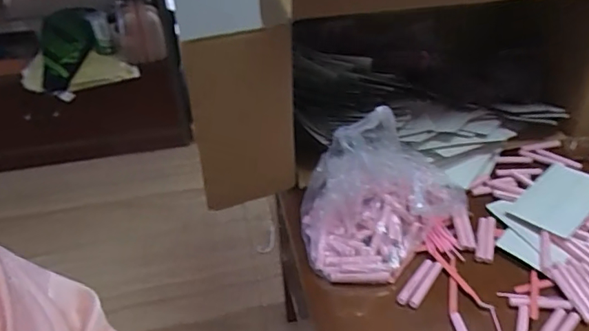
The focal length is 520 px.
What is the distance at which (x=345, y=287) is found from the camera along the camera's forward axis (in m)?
0.794

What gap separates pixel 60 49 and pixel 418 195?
6.629 feet

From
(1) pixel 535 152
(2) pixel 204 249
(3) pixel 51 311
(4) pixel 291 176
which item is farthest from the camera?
(2) pixel 204 249

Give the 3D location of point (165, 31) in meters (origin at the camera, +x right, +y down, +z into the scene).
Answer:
(-0.512, -0.538, 2.143)

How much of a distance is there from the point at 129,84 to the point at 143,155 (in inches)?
15.39

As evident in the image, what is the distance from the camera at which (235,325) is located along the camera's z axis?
1726 mm

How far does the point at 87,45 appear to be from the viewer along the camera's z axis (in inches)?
94.25

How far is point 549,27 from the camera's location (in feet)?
3.358

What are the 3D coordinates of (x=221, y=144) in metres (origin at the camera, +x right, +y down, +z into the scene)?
(-0.113, -0.033, 0.841)

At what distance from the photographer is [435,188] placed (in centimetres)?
85.5

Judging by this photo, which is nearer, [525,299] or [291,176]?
[525,299]

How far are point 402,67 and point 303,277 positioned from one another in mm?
447

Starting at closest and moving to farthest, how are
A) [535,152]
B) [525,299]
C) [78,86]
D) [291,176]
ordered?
[525,299] < [291,176] < [535,152] < [78,86]

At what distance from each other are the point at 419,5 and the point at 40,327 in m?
0.668

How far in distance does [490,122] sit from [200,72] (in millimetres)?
575

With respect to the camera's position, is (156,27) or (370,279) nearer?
(370,279)

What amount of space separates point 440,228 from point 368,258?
0.455 feet

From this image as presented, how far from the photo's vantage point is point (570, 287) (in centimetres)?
74.6

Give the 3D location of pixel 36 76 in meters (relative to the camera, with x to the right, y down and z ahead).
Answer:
(-1.006, -0.355, 2.160)

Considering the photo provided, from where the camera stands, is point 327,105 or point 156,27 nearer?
point 327,105

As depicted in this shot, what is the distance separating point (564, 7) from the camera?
3.078 ft

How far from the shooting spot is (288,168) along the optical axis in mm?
889

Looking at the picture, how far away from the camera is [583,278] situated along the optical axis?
753 millimetres
